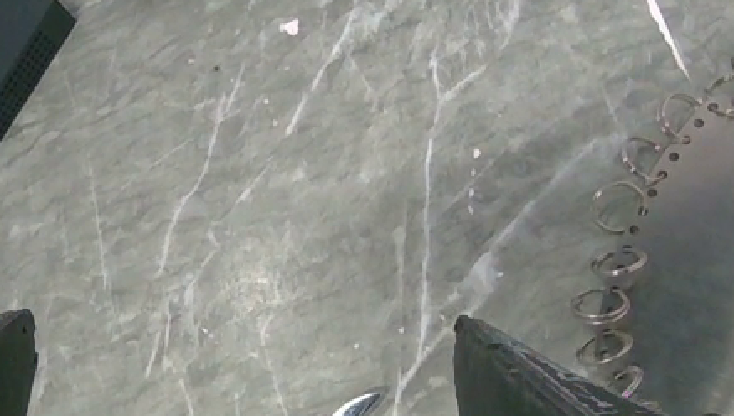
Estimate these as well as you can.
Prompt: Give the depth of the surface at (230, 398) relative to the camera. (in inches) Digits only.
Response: 13.8

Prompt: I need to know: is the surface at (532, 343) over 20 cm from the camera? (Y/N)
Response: Y

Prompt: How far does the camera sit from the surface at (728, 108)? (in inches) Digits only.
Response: 13.8

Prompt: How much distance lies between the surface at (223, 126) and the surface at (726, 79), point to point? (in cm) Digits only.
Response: 25.1

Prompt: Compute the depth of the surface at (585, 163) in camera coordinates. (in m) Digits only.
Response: 0.356

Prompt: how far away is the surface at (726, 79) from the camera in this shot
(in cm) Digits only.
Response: 35.6

